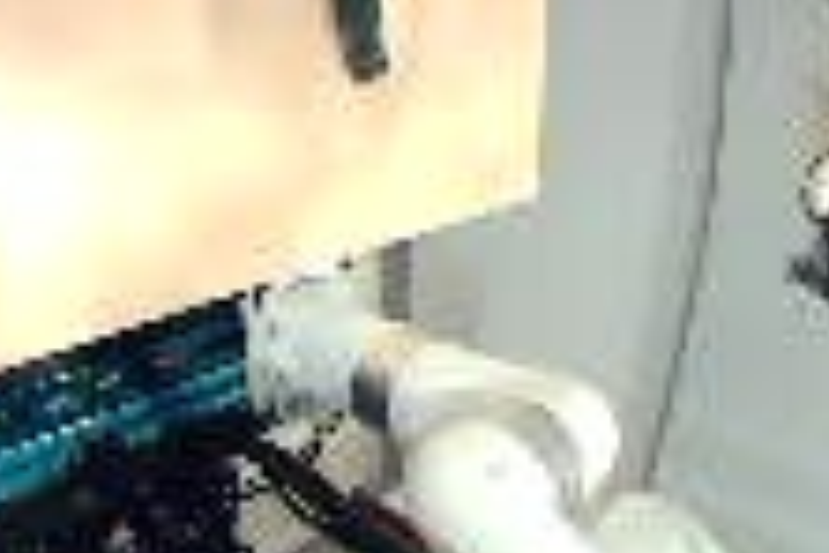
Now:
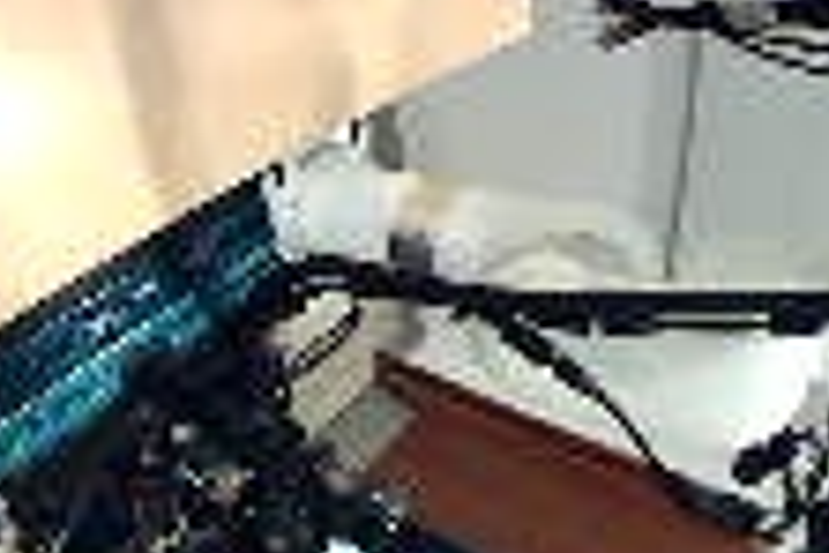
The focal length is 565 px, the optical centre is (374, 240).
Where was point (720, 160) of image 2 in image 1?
[711, 344]
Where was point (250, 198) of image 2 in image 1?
[228, 315]
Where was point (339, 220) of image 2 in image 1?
[311, 353]
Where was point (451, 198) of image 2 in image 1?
[421, 349]
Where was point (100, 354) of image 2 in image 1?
[53, 433]
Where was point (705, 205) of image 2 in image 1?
[692, 387]
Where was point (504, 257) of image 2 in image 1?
[444, 420]
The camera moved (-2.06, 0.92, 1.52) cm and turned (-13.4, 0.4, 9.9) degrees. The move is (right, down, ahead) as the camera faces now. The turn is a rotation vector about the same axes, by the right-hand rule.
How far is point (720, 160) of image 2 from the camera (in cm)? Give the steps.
Same point in image 1: (711, 344)
Lens distortion: too large to triangulate
Depth by eye: about 104.6 cm
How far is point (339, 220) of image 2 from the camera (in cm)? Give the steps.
Same point in image 1: (311, 353)
Lens distortion: small
With the camera's turn undone = (311, 353) rotated by (13.4, -0.4, -9.9) degrees = (317, 229)
Shift in x = 317 - 339 = -22 px
Pixels from centre = 317 - 374 = -57 px
Depth = (focal length * move right - pixels from centre * move ahead) / shift = (565 * (-2.06) - (-57) * 1.52) / (-22) = (-1163.9 - (-86.64)) / (-22) = -1077.26 / (-22) = 49.0 cm
